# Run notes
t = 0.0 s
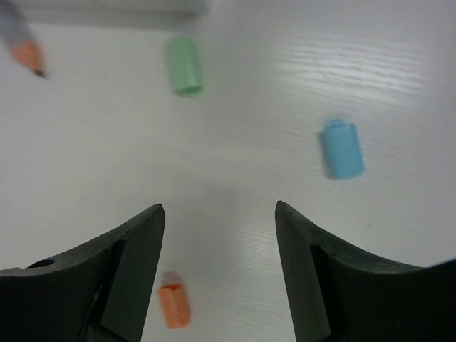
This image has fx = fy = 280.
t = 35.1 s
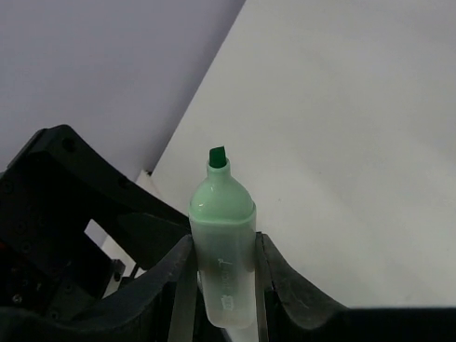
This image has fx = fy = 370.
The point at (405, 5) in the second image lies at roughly 34.4 cm from the camera.
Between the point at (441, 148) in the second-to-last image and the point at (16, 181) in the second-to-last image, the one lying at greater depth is the point at (16, 181) in the second-to-last image.
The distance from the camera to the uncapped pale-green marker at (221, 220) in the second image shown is 12.3 cm.
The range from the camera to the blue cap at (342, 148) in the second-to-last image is 21.5 cm.
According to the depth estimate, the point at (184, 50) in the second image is 57.0 cm from the camera.
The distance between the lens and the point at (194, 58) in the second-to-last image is 23.1 cm.
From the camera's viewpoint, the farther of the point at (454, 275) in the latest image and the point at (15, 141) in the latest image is the point at (15, 141) in the latest image.
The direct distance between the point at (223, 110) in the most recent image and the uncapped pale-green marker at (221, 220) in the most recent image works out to 41.1 cm.
